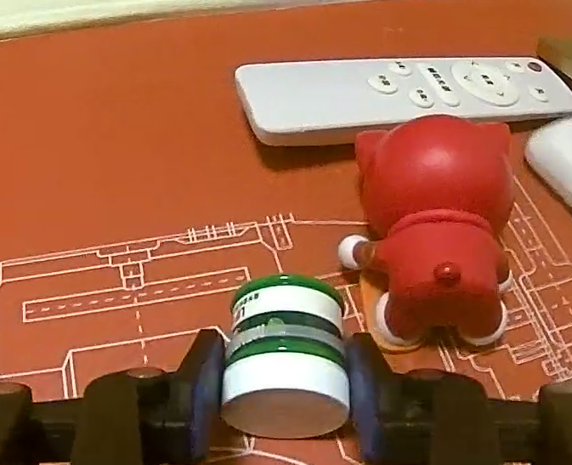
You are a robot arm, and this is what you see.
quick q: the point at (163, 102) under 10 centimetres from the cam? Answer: No.
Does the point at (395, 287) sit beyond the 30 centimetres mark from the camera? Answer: No.
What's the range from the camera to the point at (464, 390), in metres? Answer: It's roughly 0.102 metres from the lens.
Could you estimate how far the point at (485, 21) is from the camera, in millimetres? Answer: Looks like 297 millimetres.
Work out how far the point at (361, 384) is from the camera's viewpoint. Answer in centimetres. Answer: Its depth is about 12.5 centimetres.
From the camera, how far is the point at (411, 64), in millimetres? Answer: Its depth is about 241 millimetres.
